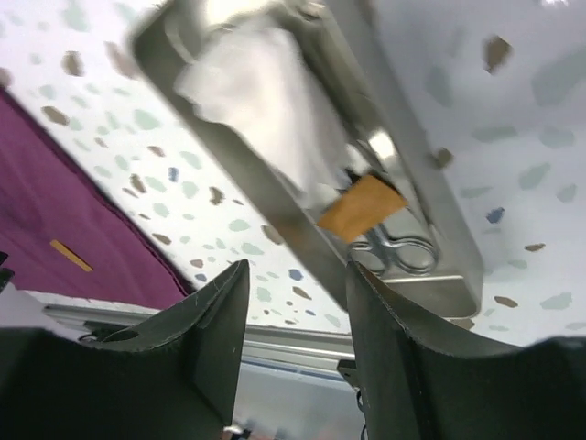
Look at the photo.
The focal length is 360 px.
What's the z-distance of pixel (475, 337) from the camera (millimetres)?
Answer:
about 69 millimeters
Distance of pixel (514, 16) from the lens (millimetres)?
Answer:
about 115 millimeters
Find the distance between pixel (286, 313) and the camera. (Unit: millimetres)
Answer:
about 345 millimeters
Does pixel (487, 266) appear closer to the camera than pixel (399, 310) in this picture?
Answer:
no
How much distance separates the camera from pixel (174, 145) (millimetres)?
Answer:
about 226 millimeters
How far away does pixel (57, 195) sit from the point where this was shot (millimetres)?
Answer:
about 337 millimeters
